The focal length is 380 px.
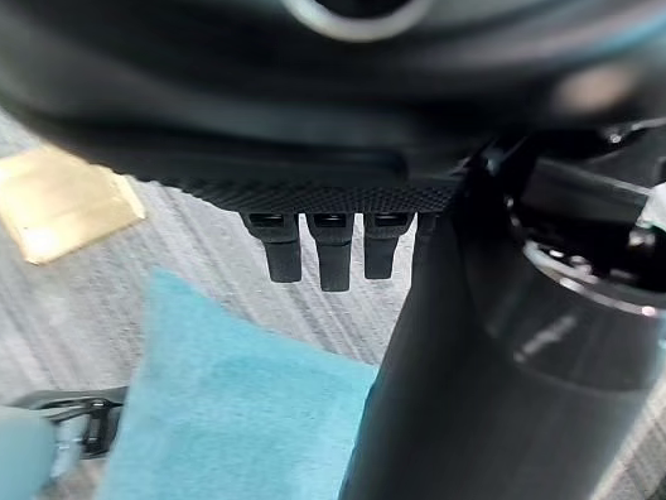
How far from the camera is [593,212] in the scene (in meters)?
0.058

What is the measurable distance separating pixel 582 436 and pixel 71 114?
9.3 cm

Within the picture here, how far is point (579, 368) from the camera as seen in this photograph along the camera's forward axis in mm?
55

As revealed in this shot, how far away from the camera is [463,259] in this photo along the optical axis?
0.064 meters

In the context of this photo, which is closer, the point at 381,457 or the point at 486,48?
the point at 486,48

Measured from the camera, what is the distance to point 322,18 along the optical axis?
0.046m

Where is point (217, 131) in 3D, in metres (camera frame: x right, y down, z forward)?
(-0.017, -0.017, 0.059)

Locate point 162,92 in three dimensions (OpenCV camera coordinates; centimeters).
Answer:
(-2.3, -2.1, 5.4)

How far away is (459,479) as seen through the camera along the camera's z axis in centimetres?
6.9

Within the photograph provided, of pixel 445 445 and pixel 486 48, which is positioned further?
pixel 445 445

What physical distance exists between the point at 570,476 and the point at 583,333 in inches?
1.15

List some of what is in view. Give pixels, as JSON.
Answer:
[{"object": "small tan paper tag", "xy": [59, 200]}]

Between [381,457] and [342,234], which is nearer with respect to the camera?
[381,457]

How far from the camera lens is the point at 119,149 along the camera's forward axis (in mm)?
64

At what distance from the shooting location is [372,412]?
8.7 cm

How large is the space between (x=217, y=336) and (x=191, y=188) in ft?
1.210

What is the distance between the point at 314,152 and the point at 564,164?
0.126 feet

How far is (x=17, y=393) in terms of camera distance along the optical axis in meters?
0.445
